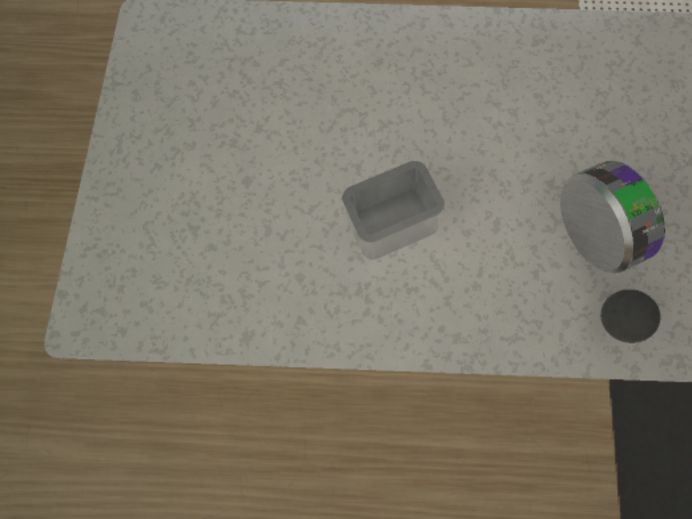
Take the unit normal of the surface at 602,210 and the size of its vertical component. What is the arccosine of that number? 90 degrees.
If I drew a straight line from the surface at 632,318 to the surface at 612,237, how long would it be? 2.5 in.
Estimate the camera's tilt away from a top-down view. 18 degrees.
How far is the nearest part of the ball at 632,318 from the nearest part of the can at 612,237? 0.6 in.
